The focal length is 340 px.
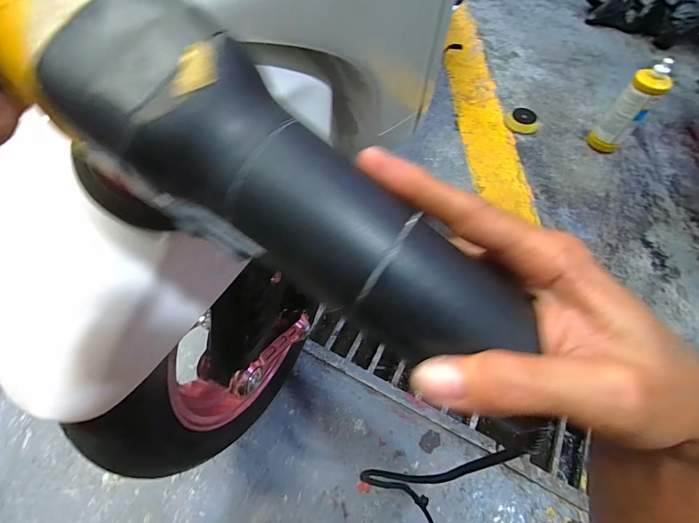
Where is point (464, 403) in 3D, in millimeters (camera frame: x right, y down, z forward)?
(41, 51, 123)

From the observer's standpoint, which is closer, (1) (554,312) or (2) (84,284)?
(1) (554,312)

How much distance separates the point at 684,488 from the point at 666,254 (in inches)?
35.32

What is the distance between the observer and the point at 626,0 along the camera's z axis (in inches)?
50.96

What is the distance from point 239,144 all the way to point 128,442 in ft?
1.230

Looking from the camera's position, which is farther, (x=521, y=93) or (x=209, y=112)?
(x=521, y=93)

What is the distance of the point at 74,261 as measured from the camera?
0.702 ft

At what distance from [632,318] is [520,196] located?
34.71 inches

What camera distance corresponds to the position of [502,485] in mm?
591

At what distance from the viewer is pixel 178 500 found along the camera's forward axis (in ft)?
1.885

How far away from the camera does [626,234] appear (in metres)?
0.842

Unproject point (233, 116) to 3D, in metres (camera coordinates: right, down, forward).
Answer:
(-0.039, -0.049, 0.114)

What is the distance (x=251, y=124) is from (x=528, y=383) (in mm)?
128

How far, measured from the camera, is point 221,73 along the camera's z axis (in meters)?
0.112

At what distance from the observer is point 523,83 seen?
115.9 centimetres

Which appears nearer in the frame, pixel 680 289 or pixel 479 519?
pixel 479 519

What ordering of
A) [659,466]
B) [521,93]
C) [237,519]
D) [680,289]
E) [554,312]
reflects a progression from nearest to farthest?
[554,312] → [659,466] → [237,519] → [680,289] → [521,93]

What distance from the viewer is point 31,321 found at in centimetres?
22.2

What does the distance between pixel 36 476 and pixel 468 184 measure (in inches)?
43.34

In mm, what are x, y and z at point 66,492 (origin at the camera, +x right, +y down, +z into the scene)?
(-479, 391, 579)

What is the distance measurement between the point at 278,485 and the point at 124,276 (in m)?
0.535

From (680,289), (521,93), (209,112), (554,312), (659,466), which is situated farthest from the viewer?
(521,93)

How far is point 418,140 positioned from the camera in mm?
1014
